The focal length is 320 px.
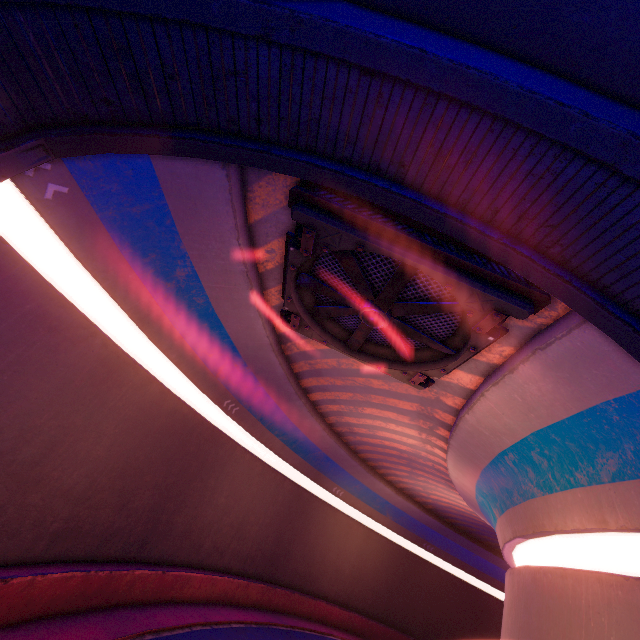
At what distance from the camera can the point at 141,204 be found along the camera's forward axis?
7656 millimetres

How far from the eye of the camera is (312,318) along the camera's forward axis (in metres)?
10.9

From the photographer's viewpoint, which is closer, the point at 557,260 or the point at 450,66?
the point at 450,66

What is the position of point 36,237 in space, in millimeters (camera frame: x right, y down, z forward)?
(-6385, -1858, 7207)

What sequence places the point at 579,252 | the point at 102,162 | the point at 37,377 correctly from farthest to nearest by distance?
the point at 37,377 → the point at 102,162 → the point at 579,252

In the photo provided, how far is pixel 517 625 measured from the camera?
10570 millimetres

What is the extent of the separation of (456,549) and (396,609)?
881 centimetres

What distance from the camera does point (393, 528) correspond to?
3203cm

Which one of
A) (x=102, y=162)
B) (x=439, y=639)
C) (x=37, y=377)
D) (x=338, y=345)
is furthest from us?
(x=439, y=639)

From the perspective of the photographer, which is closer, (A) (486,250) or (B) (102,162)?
(A) (486,250)

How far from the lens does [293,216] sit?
707 cm

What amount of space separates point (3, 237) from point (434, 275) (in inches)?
358

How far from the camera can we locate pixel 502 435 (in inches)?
408

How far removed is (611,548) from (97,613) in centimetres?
1661

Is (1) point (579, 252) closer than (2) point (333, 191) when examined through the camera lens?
Yes

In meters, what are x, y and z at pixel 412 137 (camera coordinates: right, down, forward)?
(1.58, -3.11, 5.45)

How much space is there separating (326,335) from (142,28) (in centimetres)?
853

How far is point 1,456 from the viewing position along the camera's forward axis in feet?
26.4

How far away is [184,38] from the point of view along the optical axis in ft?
16.1

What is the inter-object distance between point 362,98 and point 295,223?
3810 millimetres

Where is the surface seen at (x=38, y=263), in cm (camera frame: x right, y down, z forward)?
(-667, -134, 758)

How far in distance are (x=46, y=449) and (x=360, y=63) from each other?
1212 centimetres

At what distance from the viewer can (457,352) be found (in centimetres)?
898
